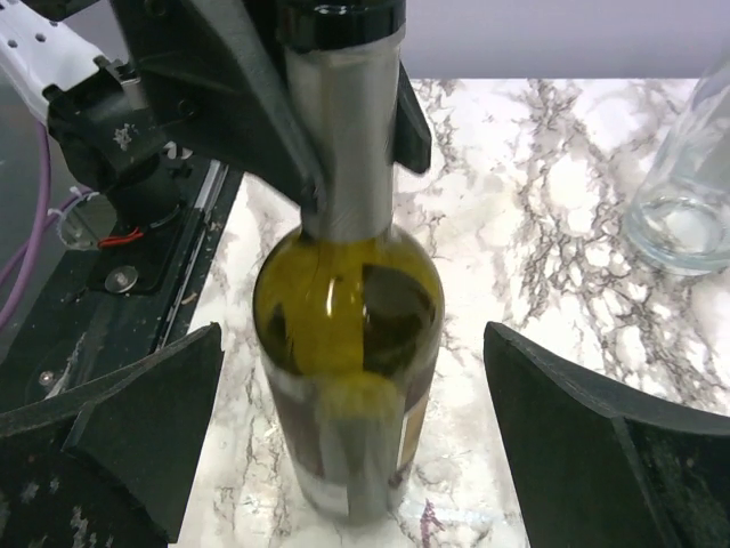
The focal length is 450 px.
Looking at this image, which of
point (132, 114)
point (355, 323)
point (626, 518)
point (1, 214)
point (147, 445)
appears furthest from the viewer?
point (1, 214)

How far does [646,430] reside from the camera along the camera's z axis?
2.42 inches

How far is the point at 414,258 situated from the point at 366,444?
0.279ft

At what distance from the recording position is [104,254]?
434 mm

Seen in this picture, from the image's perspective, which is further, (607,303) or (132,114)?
(607,303)

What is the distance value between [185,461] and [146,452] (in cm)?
2.2

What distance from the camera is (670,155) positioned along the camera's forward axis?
0.390 metres

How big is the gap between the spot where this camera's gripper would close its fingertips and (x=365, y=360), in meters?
0.010

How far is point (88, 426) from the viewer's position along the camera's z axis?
3.12 inches

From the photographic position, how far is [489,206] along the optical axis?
45.0cm

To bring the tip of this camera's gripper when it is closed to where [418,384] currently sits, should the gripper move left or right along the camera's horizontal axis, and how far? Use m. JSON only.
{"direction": "right", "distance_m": 0.024}

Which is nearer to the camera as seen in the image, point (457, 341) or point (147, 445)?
point (147, 445)

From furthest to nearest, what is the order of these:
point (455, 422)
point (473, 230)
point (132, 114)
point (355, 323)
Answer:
point (473, 230) → point (132, 114) → point (455, 422) → point (355, 323)

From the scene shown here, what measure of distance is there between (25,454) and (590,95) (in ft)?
2.082

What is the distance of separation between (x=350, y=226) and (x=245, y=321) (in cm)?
28.2

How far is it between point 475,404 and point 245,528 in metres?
0.180

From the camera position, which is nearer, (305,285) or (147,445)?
(147,445)

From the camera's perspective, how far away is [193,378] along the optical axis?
12.5 cm

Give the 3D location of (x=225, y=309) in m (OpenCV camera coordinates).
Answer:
(-0.127, 0.029, 0.396)

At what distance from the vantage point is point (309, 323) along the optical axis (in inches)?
5.84

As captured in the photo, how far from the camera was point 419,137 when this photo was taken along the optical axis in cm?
12.0

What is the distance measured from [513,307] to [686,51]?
46.8cm

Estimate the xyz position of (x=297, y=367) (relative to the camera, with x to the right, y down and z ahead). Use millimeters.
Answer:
(-25, 31, 155)

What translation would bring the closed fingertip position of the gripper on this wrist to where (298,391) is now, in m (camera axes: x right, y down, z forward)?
(-0.020, 0.022, 0.014)

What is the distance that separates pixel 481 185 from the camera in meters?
0.467

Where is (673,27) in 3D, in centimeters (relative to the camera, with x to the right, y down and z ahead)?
(37.9, -31.0, 54.9)

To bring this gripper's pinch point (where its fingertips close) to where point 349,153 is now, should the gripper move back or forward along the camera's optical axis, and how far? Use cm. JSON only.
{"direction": "back", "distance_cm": 3.6}
